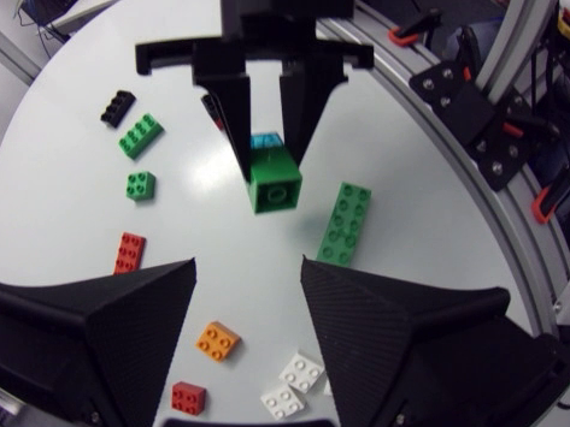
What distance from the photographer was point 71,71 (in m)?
0.450

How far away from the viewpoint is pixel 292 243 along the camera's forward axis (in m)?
0.277

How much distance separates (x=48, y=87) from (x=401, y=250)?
84.1cm

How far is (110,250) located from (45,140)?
1.154 ft

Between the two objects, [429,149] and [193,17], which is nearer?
[429,149]

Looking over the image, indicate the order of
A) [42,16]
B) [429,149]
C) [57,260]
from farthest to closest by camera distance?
[42,16]
[57,260]
[429,149]

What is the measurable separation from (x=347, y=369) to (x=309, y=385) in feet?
0.631

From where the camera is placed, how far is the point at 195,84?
0.130 m

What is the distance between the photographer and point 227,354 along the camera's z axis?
24.1cm

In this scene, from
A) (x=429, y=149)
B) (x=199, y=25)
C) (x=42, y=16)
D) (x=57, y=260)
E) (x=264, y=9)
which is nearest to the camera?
(x=264, y=9)

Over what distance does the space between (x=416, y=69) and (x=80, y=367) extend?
363mm

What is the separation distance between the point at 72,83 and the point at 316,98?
23.87 inches

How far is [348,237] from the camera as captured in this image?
249 millimetres

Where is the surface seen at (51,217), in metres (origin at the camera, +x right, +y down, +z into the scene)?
(-0.388, 0.014, 0.336)

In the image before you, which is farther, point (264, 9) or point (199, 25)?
point (199, 25)

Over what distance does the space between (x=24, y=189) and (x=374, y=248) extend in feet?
2.071

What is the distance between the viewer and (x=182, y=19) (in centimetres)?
41.7

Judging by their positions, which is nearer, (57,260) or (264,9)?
(264,9)

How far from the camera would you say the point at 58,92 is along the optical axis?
43.7 cm

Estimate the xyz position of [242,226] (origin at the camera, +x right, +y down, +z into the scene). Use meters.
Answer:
(-0.044, 0.014, 0.288)

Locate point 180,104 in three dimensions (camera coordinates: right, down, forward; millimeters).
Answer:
(-148, -157, 349)

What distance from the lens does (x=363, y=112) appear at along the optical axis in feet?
1.001

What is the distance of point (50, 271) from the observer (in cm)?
31.0
